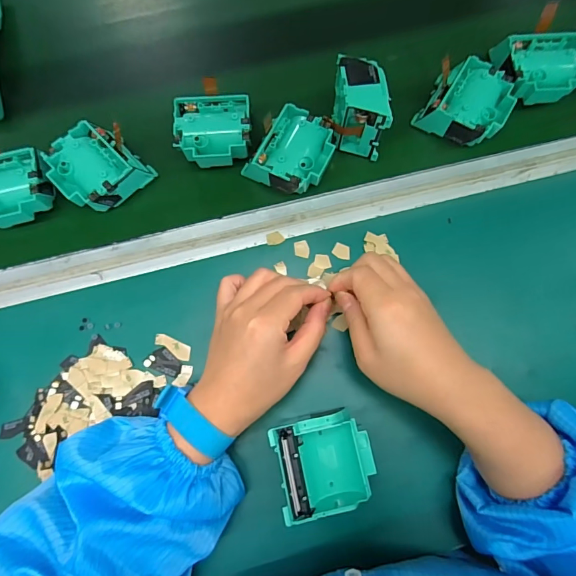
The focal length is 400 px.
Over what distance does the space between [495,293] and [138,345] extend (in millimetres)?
350

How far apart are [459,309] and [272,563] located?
0.286 meters

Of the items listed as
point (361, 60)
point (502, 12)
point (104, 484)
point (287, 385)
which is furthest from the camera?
point (502, 12)

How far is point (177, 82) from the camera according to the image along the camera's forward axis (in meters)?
0.452

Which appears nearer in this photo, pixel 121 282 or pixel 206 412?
pixel 206 412

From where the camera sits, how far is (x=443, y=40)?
1.483ft

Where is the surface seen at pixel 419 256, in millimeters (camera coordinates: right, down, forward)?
(132, -32, 395)

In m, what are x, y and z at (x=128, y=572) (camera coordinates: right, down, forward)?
(-0.107, 0.191, 0.270)

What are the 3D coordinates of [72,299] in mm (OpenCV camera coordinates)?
(-208, 11, 383)

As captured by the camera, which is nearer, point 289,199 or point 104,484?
point 104,484

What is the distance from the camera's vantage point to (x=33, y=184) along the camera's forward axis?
373 mm

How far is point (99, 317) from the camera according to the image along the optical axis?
1.243ft

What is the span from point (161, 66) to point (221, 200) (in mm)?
180

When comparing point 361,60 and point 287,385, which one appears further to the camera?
point 361,60

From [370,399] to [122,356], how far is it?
23.3 centimetres

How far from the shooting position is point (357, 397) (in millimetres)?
367

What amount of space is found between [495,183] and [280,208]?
0.223m

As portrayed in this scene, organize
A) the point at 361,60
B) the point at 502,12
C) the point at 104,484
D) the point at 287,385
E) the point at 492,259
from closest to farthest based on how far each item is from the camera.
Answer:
the point at 104,484, the point at 287,385, the point at 361,60, the point at 492,259, the point at 502,12

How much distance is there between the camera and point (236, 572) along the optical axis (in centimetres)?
34.6

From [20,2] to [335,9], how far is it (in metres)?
0.379

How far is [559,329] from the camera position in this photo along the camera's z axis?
388 mm

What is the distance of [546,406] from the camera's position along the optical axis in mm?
318

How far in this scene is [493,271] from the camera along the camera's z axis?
396 mm
